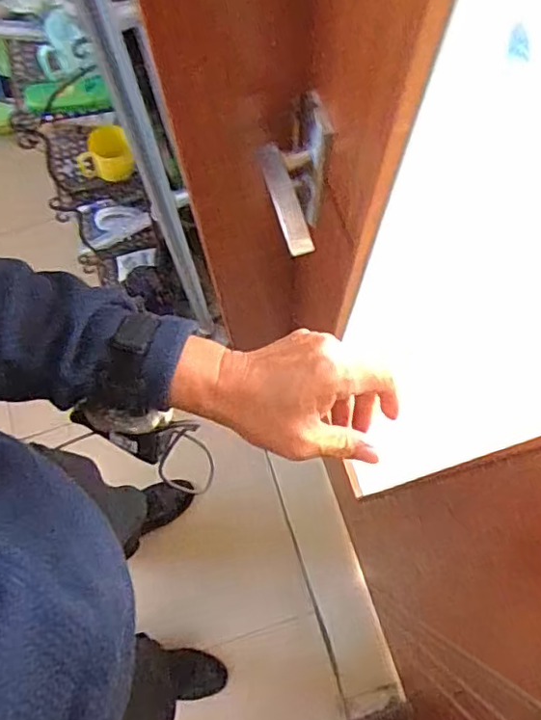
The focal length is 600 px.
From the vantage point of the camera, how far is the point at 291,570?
54.31 inches

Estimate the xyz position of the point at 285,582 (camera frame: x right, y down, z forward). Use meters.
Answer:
(0.035, 0.504, 1.386)

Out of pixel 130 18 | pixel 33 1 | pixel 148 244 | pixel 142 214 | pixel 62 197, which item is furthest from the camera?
pixel 148 244

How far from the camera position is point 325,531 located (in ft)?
4.478

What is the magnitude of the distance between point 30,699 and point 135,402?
7.27 inches

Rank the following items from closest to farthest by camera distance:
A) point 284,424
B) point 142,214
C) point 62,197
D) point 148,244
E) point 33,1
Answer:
point 284,424, point 33,1, point 62,197, point 142,214, point 148,244

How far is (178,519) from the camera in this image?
140.0cm

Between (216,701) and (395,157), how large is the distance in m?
1.318

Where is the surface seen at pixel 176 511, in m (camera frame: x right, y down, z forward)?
(-0.216, 0.348, 1.397)

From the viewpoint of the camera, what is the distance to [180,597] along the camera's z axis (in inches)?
55.10

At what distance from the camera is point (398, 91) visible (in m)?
0.352

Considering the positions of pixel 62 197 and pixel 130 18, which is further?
pixel 62 197

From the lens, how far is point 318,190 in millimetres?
625

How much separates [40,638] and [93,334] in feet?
0.618

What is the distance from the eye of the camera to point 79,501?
1.687 feet

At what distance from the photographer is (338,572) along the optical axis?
1.356 meters

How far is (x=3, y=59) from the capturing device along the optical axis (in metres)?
1.601

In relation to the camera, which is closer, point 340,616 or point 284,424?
point 284,424

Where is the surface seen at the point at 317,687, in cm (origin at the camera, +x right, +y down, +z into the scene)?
(10.3, 71.4, 134.9)

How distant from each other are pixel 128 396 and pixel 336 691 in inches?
46.67

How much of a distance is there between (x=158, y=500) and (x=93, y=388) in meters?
1.036

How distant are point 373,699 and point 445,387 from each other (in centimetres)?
73.3

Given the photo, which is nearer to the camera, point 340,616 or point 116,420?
point 116,420
